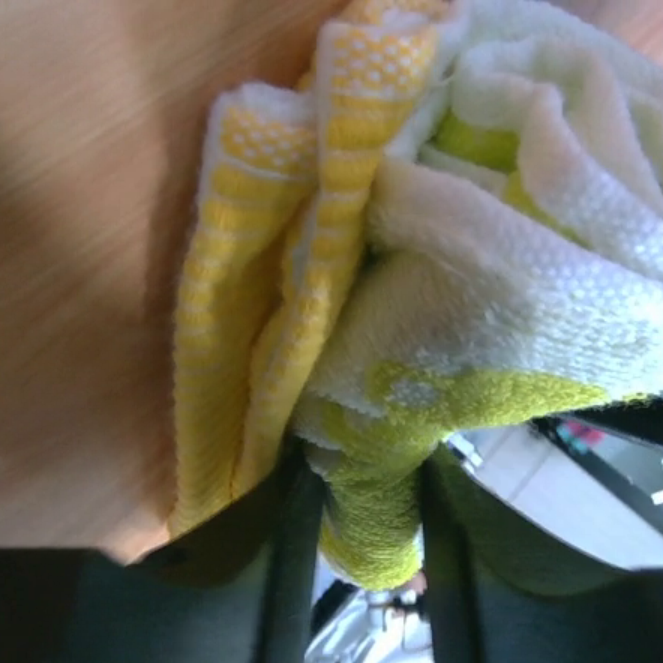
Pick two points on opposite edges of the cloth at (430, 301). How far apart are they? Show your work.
Physical size ≈ 5.4 cm
Opposite edges: (285, 93), (515, 422)
Apparent size = √((515 − 285)² + (422 − 93)²) = 401 px
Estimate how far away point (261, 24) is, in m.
0.06
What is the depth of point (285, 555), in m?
0.08
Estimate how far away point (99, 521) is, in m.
0.11
